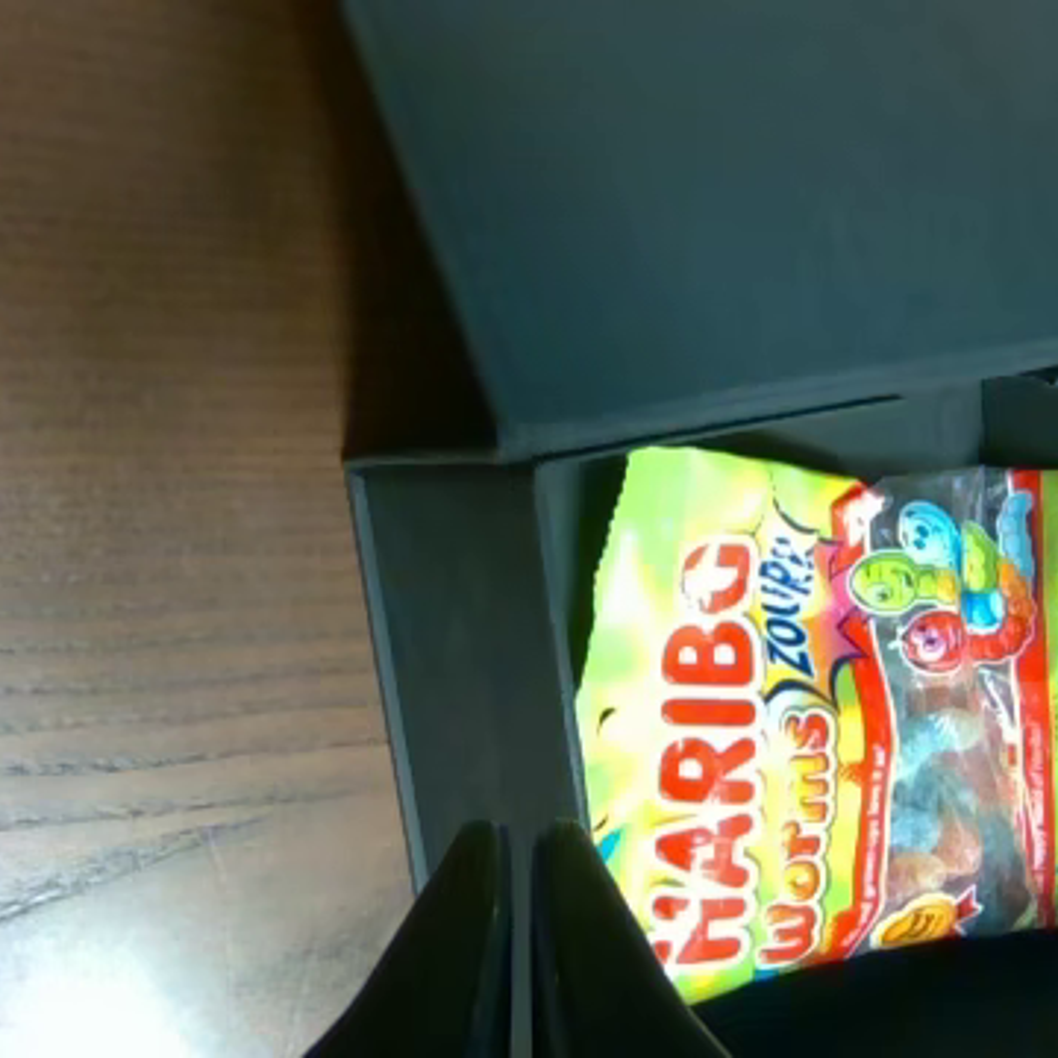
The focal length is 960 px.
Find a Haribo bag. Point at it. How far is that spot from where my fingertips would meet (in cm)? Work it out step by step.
Where the fingertips would meet: at (505, 868), depth ~ 9.5 cm
Haribo bag: at (856, 680), depth ~ 24.4 cm
Ahead = object depth - fingertip depth = 24.4 - 9.5 = 14.9 cm
Right of the fingertips ~ 8.8 cm
Down from the fingertips ~ 0.5 cm
Total distance = sqrt(ahead**2 + right**2 + down**2) = sqrt(14.9**2 + 8.8**2 + 0.5**2) = 17.3 cm
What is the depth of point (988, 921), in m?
0.263
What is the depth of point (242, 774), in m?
0.199
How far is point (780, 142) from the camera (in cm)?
17.4
